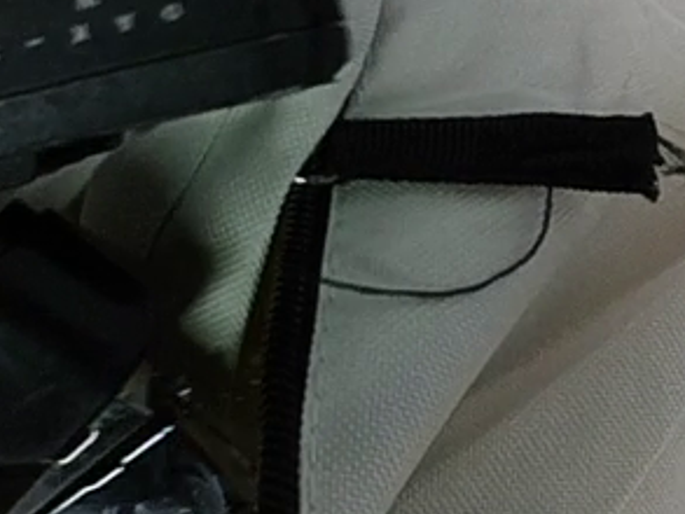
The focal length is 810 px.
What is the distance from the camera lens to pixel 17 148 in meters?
0.08

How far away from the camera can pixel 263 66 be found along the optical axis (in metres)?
0.08

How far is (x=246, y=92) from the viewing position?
0.278 ft

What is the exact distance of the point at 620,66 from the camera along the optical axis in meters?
0.26

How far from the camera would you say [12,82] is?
3.10 inches

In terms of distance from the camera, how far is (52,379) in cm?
9.0

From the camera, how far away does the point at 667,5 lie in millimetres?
271
